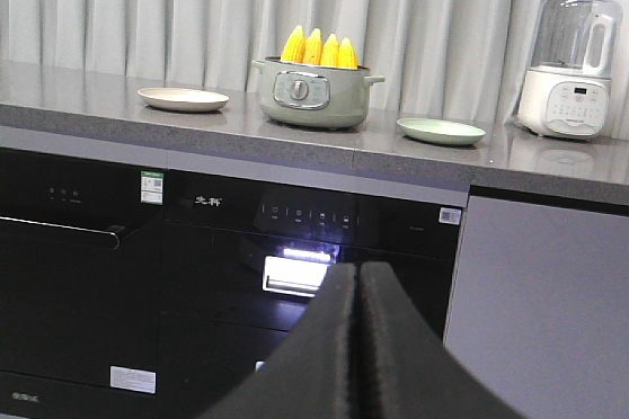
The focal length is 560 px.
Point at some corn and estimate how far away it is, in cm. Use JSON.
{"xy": [294, 47], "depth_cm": 127.7}
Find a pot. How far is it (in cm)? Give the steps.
Pixel: (304, 95)
Opposite edges: (260, 88), (369, 100)
Apparent size = sqrt((369 - 260)**2 + (100 - 88)**2) = 110 px
Actual size ~ 23.4 cm
Depth = focal length * actual size / apparent size = 560 * 23.4 / 110 = 119.1 cm
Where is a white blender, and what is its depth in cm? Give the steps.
Pixel: (567, 83)
Opposite edges: (532, 59), (610, 71)
Apparent size = sqrt((610 - 532)**2 + (71 - 59)**2) = 79 px
Actual size ~ 21.0 cm
Depth = focal length * actual size / apparent size = 560 * 21.0 / 79 = 148.9 cm
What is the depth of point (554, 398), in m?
1.148
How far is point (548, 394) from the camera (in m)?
1.147
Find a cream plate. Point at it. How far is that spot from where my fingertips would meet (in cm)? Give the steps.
Where the fingertips would meet: pixel (361, 305), depth ~ 12.0 cm
Cream plate: pixel (194, 100), depth ~ 120.5 cm
Ahead = object depth - fingertip depth = 120.5 - 12.0 = 108.5 cm
Right of the fingertips ~ -35.5 cm
Down from the fingertips ~ -16.8 cm
Straight-line distance = sqrt(ahead**2 + right**2 + down**2) = sqrt(108.5**2 + (-35.5)**2 + (-16.8)**2) = 115.4 cm
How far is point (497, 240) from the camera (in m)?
1.077
